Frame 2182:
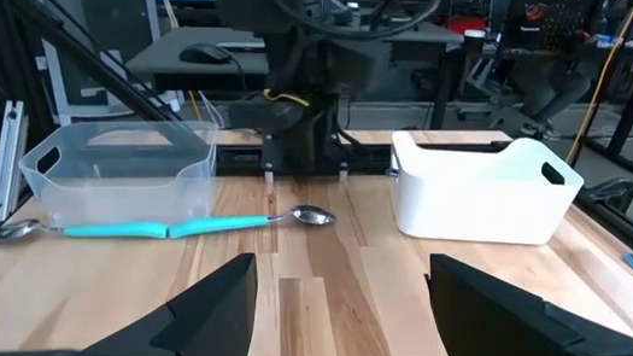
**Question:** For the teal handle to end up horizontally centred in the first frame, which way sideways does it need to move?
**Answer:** right

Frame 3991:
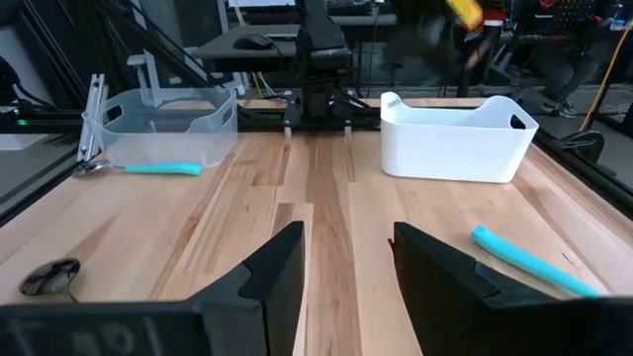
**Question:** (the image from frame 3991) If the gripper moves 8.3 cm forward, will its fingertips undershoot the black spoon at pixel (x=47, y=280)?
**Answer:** Yes

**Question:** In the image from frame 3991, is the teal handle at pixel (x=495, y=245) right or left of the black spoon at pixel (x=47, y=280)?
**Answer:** right

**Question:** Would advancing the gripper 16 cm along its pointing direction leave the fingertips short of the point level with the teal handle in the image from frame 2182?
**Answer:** Yes

